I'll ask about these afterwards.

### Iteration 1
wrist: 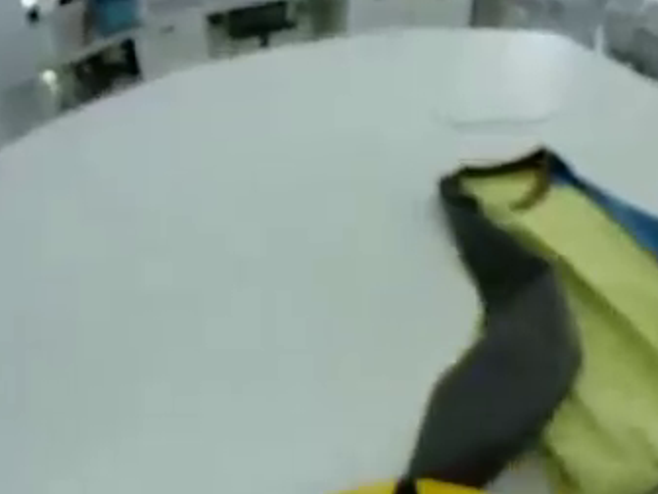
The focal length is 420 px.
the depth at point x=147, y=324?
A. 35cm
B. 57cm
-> A

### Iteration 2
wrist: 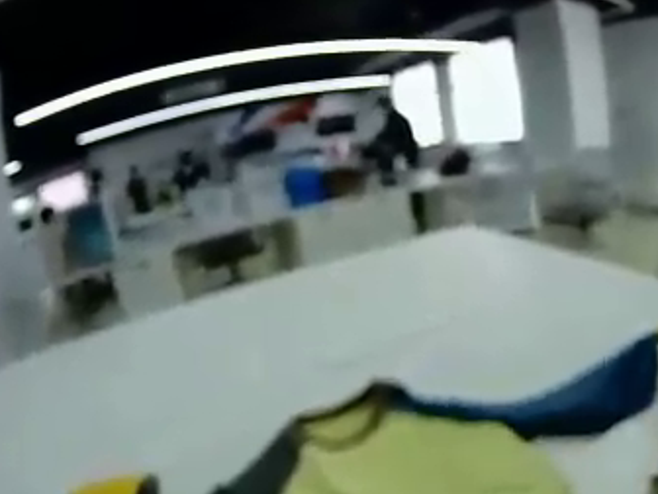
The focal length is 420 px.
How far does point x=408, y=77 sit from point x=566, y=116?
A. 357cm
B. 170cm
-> A

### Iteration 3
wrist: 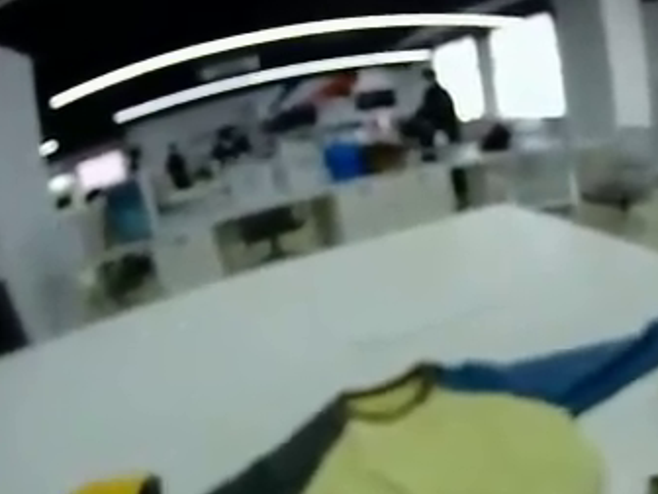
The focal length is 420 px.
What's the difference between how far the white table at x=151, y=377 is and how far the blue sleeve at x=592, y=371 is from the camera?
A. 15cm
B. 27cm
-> B

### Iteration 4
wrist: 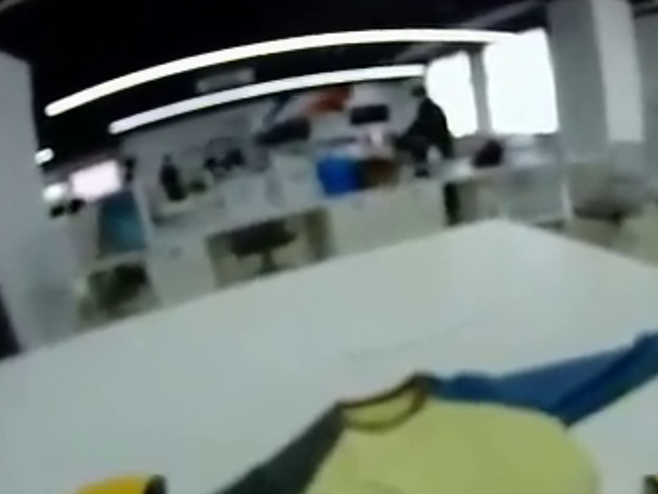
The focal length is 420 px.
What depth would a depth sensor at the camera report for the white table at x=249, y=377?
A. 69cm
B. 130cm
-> A
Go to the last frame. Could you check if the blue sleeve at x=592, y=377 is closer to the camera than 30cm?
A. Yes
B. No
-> B
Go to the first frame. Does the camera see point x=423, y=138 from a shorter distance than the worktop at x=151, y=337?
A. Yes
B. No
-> B

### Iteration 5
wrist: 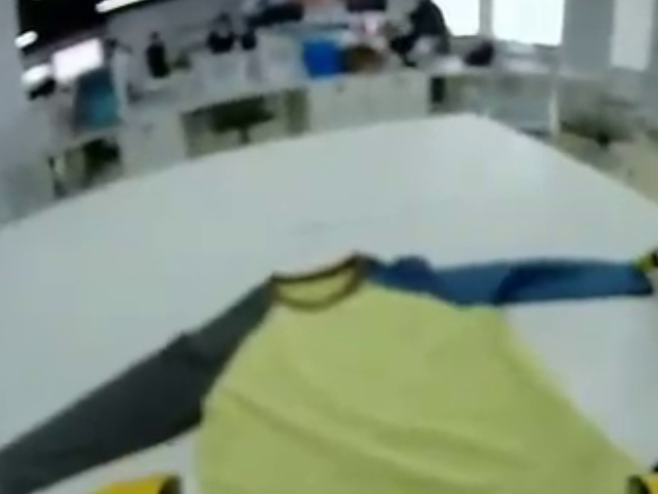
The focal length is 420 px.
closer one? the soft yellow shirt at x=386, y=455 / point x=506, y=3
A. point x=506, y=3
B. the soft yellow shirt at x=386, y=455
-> B

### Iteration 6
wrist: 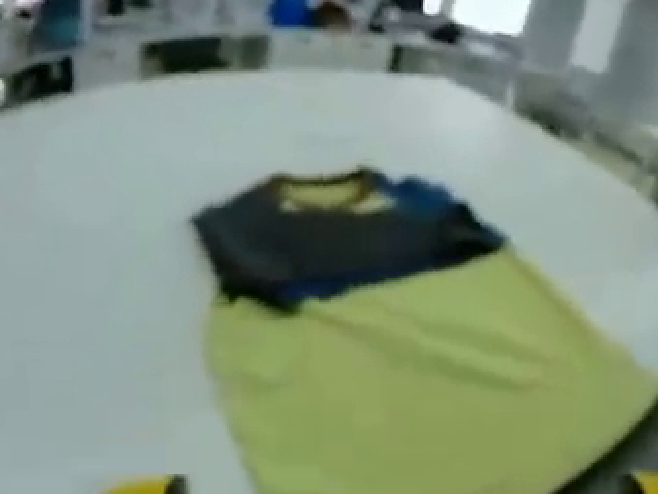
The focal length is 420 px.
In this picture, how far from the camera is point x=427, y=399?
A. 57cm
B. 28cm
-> B
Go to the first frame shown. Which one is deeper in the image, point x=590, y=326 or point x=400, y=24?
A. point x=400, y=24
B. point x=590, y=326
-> A
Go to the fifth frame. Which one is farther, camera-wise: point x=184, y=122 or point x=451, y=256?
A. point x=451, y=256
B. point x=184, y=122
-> B
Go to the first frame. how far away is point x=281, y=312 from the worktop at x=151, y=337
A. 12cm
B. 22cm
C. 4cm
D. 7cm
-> A
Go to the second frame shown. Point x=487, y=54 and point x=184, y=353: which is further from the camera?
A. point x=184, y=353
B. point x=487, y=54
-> B
